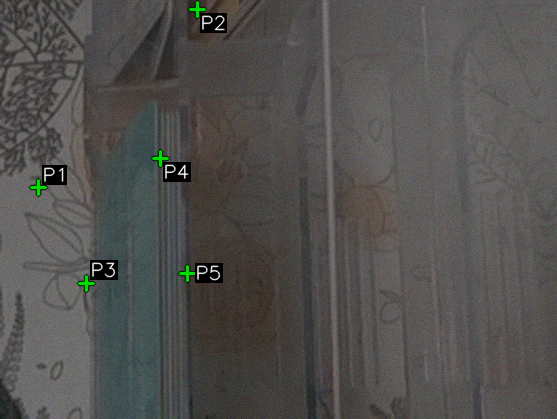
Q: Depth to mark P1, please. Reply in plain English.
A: The camera's distance to mark P1 comes out to 20.8cm.
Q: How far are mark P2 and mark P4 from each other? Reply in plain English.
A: Between mark P2 and mark P4, the distance is 3.0cm.
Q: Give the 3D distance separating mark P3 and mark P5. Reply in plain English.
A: From mark P3 to mark P5 it is 6.0cm.
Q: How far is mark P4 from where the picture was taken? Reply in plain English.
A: The camera sees mark P4 at a depth of 15.3cm.
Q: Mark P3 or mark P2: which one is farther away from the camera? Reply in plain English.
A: Between mark P3 and mark P2, the object deeper in the scene is mark P3.
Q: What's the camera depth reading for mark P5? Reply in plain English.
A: Seen from the camera, mark P5 lies at a depth of 15.2cm.
